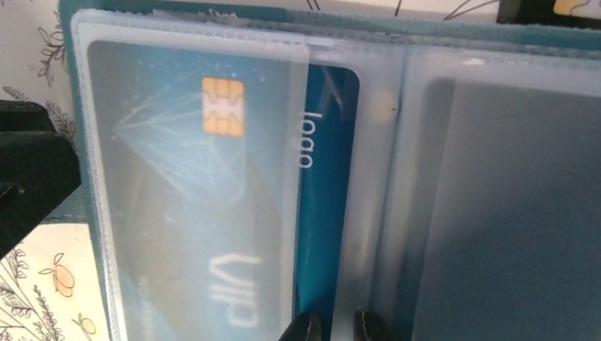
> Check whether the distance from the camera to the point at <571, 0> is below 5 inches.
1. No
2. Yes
2.
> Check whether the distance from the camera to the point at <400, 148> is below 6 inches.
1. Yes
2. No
1.
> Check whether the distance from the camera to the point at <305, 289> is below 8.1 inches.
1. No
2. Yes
2.
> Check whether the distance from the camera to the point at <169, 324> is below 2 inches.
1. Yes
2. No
2.
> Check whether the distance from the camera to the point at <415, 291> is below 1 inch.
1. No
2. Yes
1.
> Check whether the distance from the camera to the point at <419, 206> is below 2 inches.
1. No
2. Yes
1.
